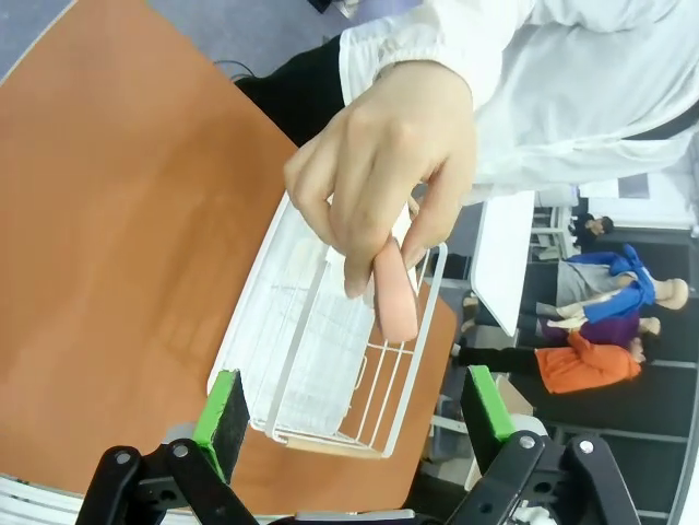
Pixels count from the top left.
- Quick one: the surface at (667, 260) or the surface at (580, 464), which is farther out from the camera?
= surface at (667, 260)
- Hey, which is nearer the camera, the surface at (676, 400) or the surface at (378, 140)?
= surface at (378, 140)
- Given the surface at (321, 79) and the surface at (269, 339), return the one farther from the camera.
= surface at (321, 79)
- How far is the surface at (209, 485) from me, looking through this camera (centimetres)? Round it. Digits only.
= 8
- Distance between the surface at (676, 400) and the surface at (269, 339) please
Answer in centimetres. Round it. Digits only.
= 471
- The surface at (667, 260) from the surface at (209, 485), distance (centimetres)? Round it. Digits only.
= 536
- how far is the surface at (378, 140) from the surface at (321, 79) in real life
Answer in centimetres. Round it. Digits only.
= 66
